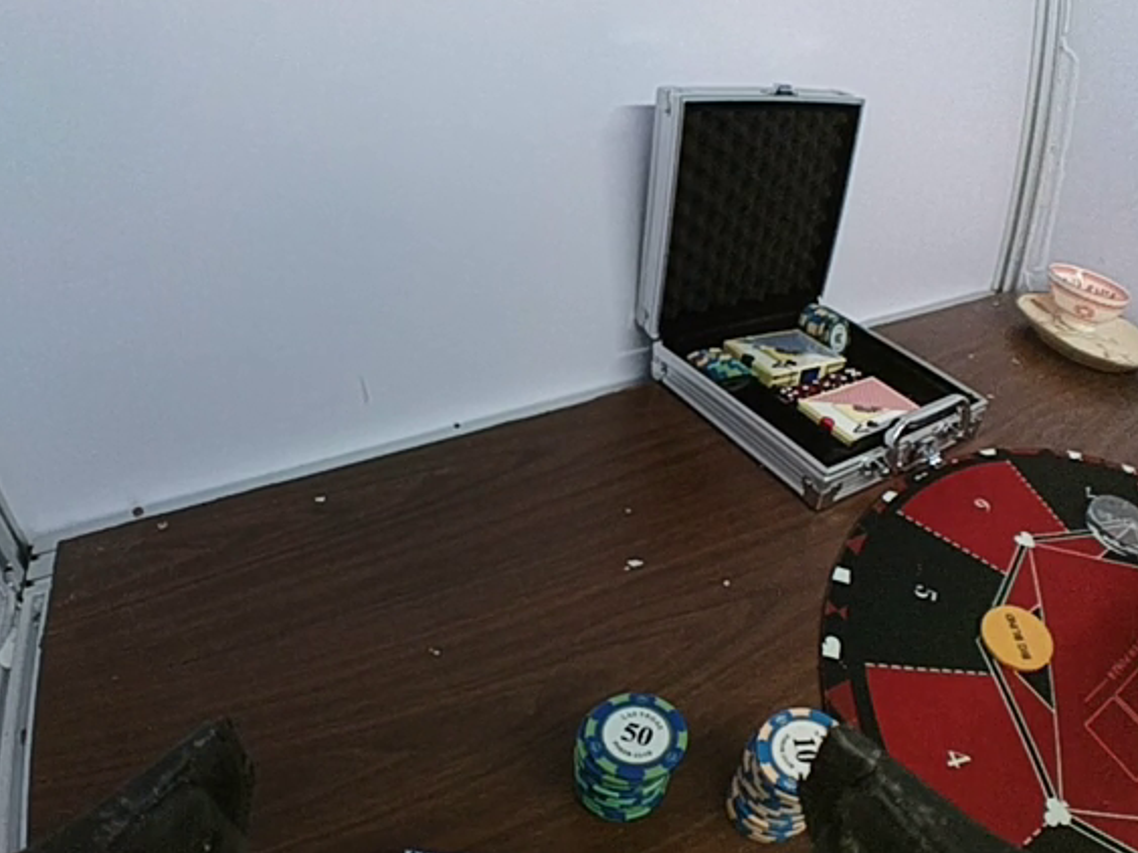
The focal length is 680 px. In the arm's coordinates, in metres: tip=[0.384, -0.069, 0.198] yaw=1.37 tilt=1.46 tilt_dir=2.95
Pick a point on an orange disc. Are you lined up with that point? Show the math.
Orange disc: pixel (1015, 635)
Where the gripper would land if lowered vertically: below the picture
Offset right in the picture ≈ 0.269 m
Offset up in the picture ≈ 0.150 m
Picture right, in the arm's axes = (cos(yaw), sin(yaw)) = (cos(1.37), sin(1.37)) = (0.199, 0.980)
Picture up, in the arm's axes = (-sin(yaw), cos(yaw)) = (-0.980, 0.199)
Move = offset right × picture right + offset up × picture up = 0.269 × (0.199, 0.980) + 0.150 × (-0.980, 0.199) = (-0.093, 0.293) m
Target = tip + move = (0.384, -0.069) + (-0.093, 0.293) = (0.291, 0.224) m
Length of the move = √((-0.093)² + 0.293²) = 0.307 m
Lined up (within 0.02 m)? 0.307 ≥ 0.02, so no
